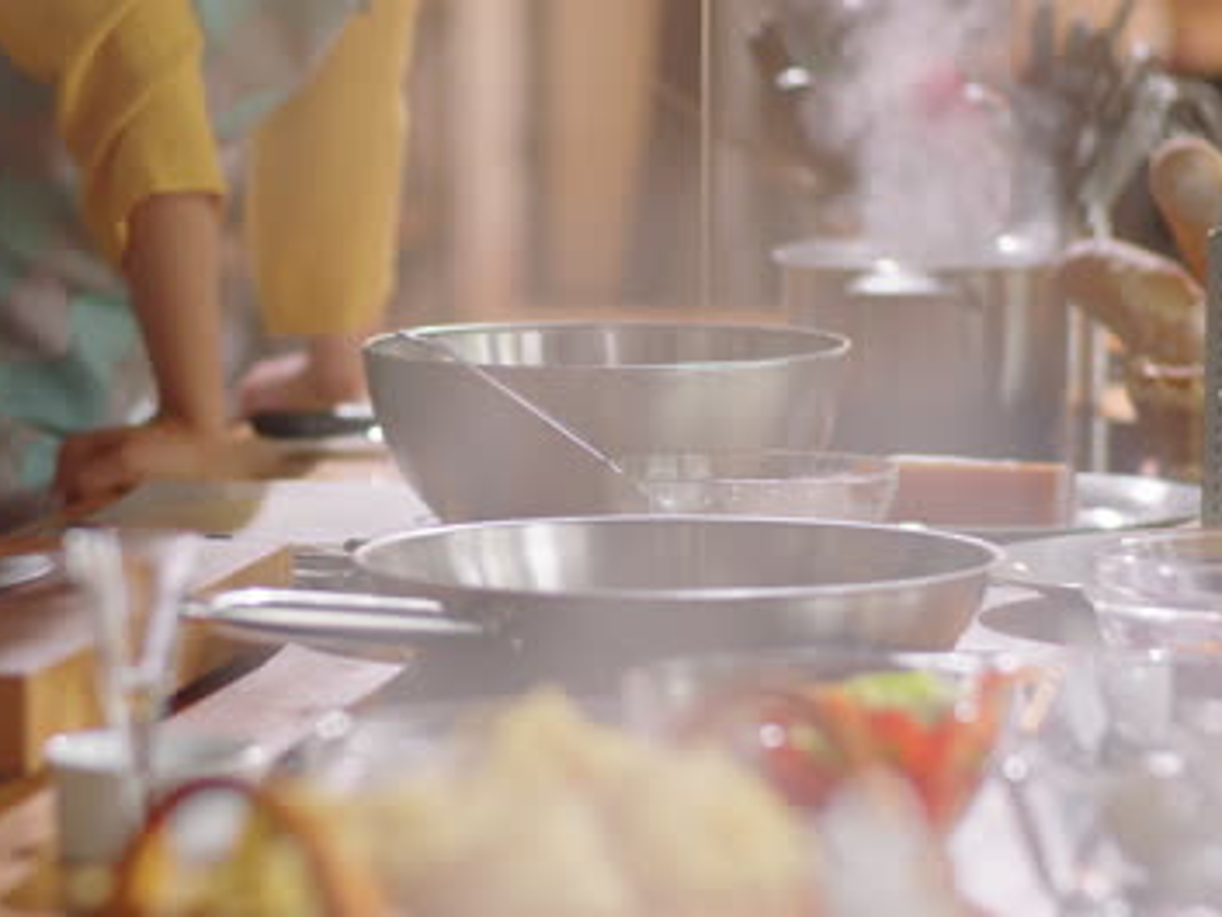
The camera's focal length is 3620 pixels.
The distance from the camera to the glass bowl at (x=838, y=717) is 1.3 metres.
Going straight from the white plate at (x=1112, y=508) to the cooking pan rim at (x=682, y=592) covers 0.7 metres.
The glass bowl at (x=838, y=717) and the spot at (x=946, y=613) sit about 0.3 metres from each other.
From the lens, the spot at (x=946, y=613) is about 1.6 metres away.
